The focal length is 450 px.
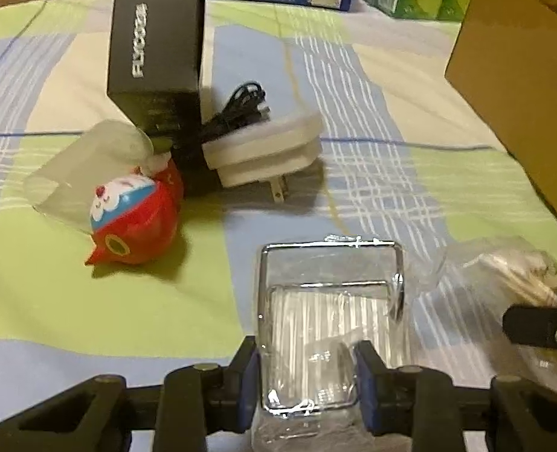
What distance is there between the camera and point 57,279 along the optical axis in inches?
8.56

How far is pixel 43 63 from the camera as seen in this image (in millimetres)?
358

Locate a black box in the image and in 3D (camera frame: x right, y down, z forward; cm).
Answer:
(160, 39), at (-5.5, -8.6, 19.0)

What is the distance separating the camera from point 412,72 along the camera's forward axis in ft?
1.390

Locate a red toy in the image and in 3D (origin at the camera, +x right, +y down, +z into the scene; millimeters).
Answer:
[136,220], at (-67, -3, 206)

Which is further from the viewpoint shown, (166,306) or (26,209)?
(26,209)

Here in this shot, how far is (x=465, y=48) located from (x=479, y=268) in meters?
0.281

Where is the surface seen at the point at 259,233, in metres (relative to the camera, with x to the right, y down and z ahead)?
(-0.011, 0.004, 0.261)

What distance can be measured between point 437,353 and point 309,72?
0.273 meters

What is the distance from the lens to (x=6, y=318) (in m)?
0.195

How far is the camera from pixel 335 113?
1.151 feet

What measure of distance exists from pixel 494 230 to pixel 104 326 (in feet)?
0.830

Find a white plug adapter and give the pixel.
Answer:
(263,154)

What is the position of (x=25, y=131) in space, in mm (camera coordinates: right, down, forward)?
(-189, -71, 294)

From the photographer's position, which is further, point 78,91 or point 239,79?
point 239,79

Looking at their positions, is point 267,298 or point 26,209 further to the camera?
point 26,209

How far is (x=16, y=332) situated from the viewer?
0.628 ft

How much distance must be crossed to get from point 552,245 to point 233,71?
0.295 meters

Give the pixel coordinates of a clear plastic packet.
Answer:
(324, 317)

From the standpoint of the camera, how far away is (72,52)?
376 millimetres

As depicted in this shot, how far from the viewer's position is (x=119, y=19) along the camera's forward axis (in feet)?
0.615
